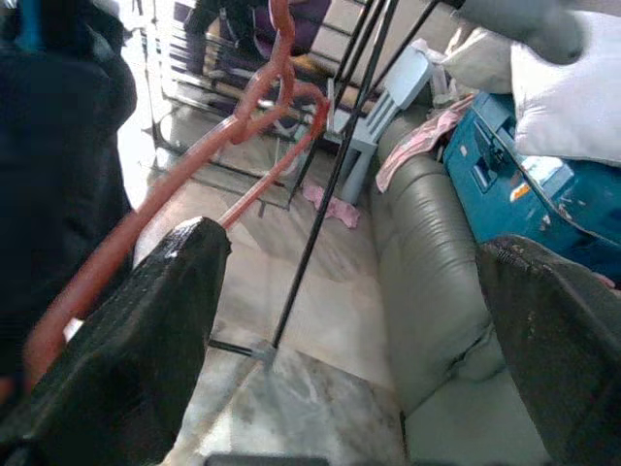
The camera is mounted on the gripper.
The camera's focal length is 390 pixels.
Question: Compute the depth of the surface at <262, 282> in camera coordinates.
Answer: 111.2 cm

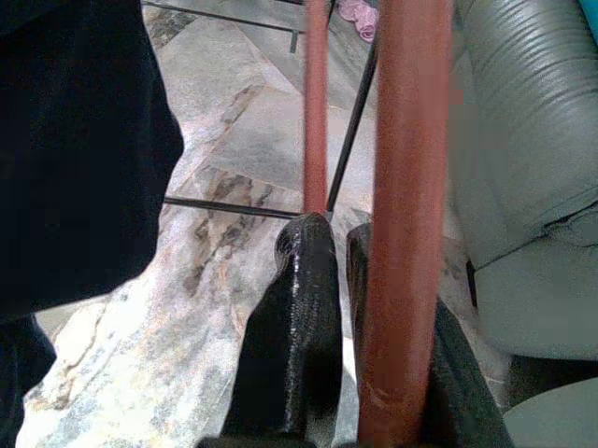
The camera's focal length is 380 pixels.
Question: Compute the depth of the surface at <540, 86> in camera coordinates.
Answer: 59.5 cm

